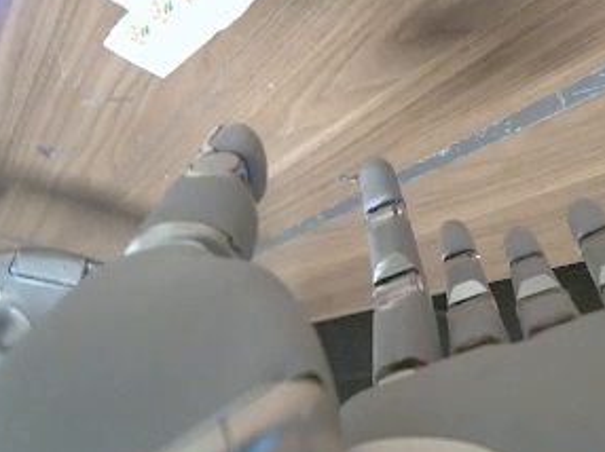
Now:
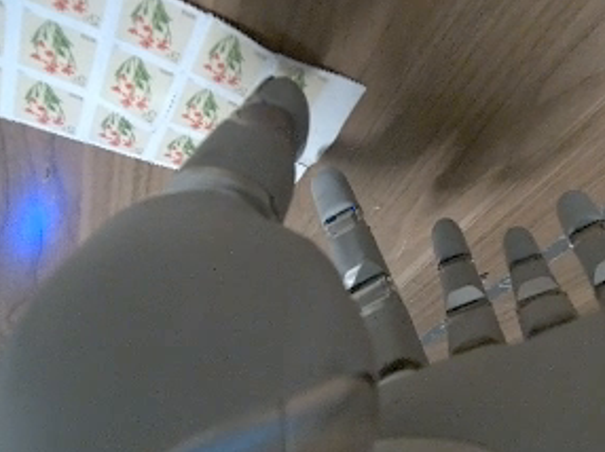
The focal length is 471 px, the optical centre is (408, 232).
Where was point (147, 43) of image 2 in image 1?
out of view
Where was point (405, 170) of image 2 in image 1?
[296, 60]
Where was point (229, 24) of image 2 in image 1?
out of view
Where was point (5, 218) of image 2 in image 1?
out of view
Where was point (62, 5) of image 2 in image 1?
out of view
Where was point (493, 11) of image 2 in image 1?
out of view
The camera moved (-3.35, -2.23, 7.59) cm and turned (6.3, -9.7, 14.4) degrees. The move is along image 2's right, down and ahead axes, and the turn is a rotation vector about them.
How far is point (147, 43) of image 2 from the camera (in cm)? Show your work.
Same point in image 1: out of view, so can't triangulate
Depth by eye ~ 14.7 cm
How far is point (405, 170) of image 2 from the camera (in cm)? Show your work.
Same point in image 1: (296, 60)
Lens distortion: small, but non-square pixels can throw off triangulation
Depth by eye ~ 21.6 cm
